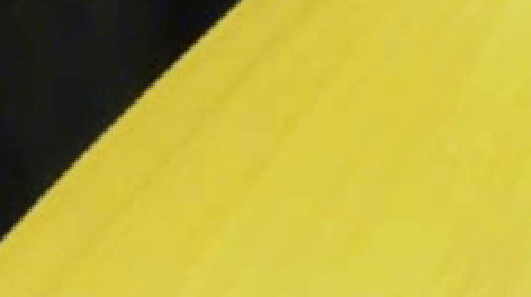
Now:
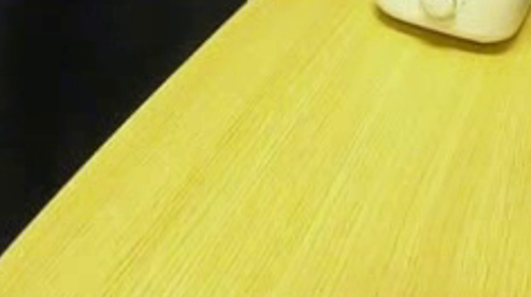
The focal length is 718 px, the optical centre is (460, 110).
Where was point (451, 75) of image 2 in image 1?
out of view
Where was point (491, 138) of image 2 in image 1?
out of view
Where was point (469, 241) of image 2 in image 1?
[488, 58]
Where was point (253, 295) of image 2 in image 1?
[306, 107]
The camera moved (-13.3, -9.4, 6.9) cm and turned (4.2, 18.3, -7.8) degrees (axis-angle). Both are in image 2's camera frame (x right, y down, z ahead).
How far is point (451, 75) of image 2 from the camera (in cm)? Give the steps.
Same point in image 1: out of view, so can't triangulate
Depth by eye ≈ 52.8 cm
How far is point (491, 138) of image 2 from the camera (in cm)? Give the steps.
Same point in image 1: out of view, so can't triangulate
Depth by eye ≈ 47.6 cm
